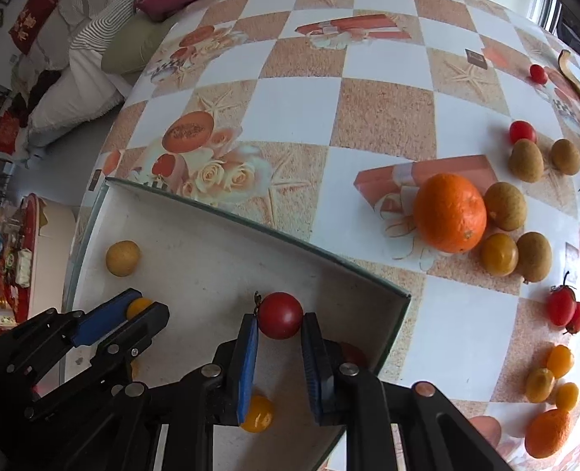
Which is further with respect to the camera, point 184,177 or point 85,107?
point 85,107

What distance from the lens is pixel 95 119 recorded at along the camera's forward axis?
1211mm

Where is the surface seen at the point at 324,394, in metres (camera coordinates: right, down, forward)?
(0.011, 0.048, 0.066)

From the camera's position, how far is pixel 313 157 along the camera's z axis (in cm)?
14.7

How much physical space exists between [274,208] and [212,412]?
0.110m

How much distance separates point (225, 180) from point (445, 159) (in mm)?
138

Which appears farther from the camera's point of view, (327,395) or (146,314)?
(146,314)

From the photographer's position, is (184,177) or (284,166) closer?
(284,166)

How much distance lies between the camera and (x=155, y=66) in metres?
0.233

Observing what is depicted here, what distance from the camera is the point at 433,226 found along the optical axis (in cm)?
9.8

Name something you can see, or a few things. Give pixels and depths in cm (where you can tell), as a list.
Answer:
- red cherry tomato (280, 315): 11.0 cm
- yellow cherry tomato (138, 306): 13.5 cm
- small orange (547, 433)
- white shallow box (201, 229): 15.3 cm

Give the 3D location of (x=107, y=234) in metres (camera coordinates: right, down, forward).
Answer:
(-0.141, -0.004, 0.160)

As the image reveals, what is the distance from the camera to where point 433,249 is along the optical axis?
4.65 inches

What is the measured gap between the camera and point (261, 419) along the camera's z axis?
0.333ft

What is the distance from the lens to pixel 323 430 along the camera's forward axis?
0.351ft

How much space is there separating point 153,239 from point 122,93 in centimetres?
106.1

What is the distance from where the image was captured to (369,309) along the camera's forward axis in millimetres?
117

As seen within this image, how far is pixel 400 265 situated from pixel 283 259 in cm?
6.2
